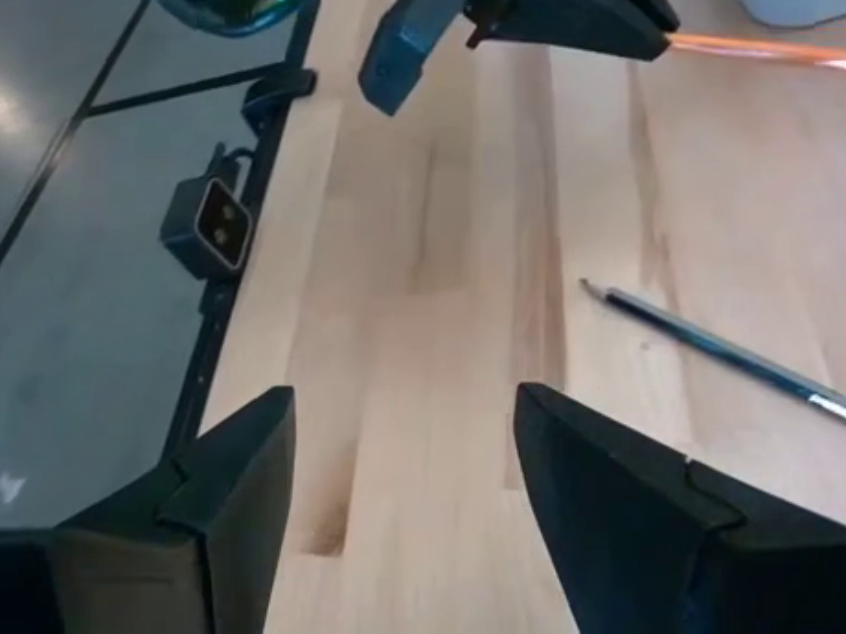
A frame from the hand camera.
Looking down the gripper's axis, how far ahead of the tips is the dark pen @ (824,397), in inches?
3.8in

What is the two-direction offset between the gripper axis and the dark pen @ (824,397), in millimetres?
167mm right / 52mm down

